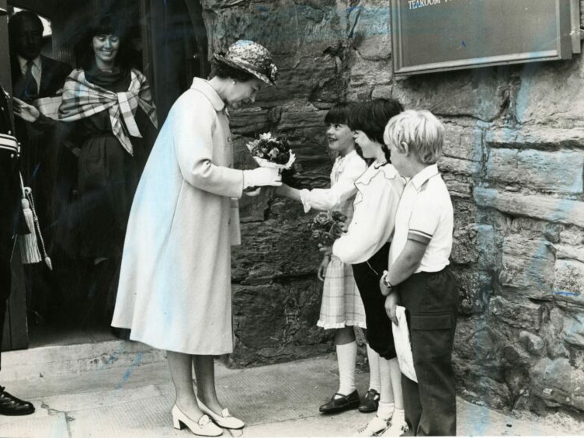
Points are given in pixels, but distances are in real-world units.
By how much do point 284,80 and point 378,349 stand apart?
197 cm

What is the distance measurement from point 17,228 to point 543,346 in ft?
9.04

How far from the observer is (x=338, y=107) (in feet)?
14.0

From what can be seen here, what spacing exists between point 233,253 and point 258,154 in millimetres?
1255

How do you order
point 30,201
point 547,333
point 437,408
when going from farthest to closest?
point 30,201 > point 547,333 > point 437,408

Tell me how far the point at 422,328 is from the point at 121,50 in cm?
296

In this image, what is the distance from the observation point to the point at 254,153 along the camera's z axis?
12.8 ft

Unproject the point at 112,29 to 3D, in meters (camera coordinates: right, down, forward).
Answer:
(-1.13, -1.19, 5.22)

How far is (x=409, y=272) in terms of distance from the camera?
3.24 metres

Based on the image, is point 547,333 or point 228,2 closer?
point 547,333

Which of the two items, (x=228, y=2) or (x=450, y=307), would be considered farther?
(x=228, y=2)

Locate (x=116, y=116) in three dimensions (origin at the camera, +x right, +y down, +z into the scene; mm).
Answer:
(-1110, -649, 5248)

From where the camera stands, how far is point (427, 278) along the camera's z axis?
10.7 feet

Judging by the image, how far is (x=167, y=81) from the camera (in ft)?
17.6

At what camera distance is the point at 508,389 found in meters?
4.08

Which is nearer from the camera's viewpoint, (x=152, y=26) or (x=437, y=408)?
(x=437, y=408)

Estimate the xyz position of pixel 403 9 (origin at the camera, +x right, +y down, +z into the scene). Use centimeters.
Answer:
(60, -112, 448)

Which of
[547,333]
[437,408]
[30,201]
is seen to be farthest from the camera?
[30,201]

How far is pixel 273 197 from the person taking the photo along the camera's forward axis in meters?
5.04

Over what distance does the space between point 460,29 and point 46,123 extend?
2601 mm

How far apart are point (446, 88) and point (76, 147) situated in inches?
93.5

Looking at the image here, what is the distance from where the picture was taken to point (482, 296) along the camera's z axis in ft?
13.7

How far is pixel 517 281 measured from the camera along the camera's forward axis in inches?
155
